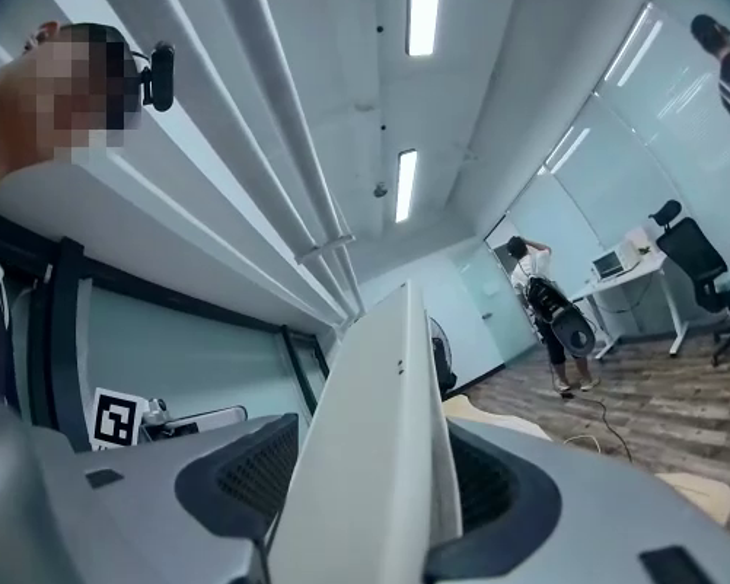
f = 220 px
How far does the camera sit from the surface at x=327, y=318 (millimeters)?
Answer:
2592 millimeters
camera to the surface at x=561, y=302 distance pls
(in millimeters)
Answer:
1521 millimeters
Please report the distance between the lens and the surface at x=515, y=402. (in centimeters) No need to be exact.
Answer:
199 centimeters
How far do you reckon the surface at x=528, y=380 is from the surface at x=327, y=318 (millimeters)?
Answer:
2678 millimeters
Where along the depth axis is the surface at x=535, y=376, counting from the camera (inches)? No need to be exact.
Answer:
90 inches
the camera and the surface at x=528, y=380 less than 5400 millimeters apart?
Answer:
Yes
